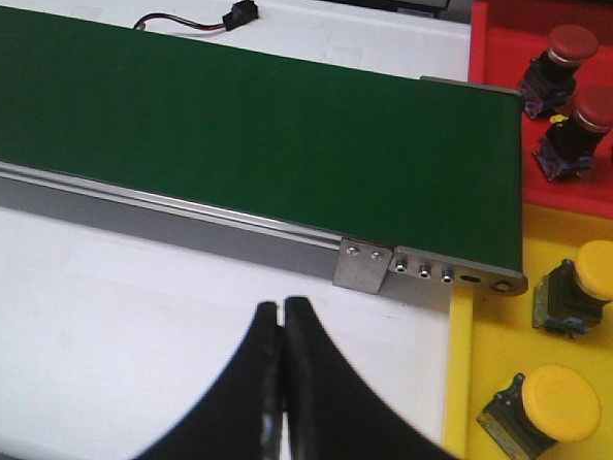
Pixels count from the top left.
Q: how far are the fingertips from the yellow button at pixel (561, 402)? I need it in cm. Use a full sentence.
The yellow button at pixel (561, 402) sits 21.0 cm from the gripper's fingertips.
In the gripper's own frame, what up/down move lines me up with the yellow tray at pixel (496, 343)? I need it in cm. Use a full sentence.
The up/down offset of the yellow tray at pixel (496, 343) from the tool axis, in the gripper's own frame, is 14.4 cm down.
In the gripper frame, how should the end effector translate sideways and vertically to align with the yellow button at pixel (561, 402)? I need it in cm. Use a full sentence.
To center the yellow button at pixel (561, 402) on the tool axis, the gripper moves 13.8 cm to the right and 11.5 cm down.
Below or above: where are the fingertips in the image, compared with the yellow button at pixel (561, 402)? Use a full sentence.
The fingertips appear above the yellow button at pixel (561, 402) in the image.
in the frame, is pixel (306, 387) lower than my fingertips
Yes.
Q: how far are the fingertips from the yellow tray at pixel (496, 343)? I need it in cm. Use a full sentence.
The yellow tray at pixel (496, 343) sits 28.3 cm from the gripper's fingertips.
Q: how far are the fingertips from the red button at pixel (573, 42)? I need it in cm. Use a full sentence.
The red button at pixel (573, 42) sits 39.8 cm from the gripper's fingertips.
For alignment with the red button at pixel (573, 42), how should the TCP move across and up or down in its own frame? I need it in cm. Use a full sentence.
The sideways and vertical offset from the gripper's axis to the red button at pixel (573, 42) is 22.6 cm to the right and 4.6 cm up.
